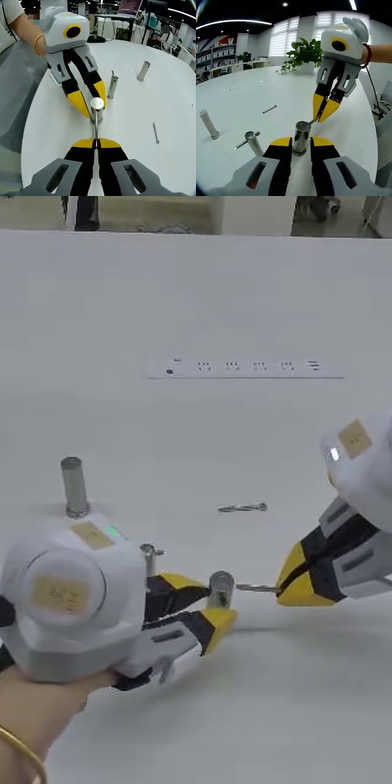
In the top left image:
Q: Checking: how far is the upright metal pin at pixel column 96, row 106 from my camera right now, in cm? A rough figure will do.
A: I'd say 12 cm.
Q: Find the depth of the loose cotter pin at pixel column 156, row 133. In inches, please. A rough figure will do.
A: 6 in or so.
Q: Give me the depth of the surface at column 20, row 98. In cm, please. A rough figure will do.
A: Close to 19 cm.
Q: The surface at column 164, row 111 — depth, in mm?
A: Depth: 193 mm.
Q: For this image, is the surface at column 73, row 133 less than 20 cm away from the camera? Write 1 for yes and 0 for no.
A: 1
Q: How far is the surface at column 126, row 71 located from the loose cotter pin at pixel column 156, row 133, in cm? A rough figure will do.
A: Approximately 21 cm.
